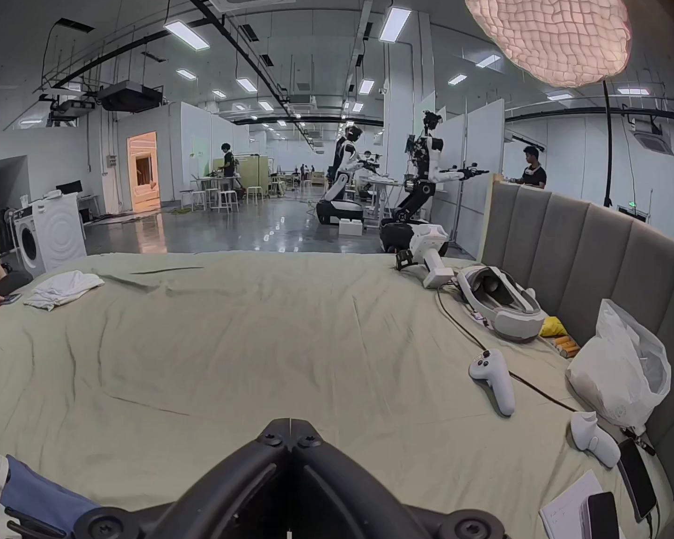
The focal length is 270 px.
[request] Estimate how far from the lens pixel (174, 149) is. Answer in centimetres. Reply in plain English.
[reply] Around 562.2 cm.
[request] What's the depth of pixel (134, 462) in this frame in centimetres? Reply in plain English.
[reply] Somewhere near 18.7 cm.
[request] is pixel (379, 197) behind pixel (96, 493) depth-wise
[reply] Yes
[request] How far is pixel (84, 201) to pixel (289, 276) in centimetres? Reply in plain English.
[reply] Roughly 780.0 cm.
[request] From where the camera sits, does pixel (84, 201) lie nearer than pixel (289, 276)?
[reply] No
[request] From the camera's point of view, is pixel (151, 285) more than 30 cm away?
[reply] Yes
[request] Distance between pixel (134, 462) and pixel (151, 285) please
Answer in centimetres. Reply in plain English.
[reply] They're about 55.3 cm apart.
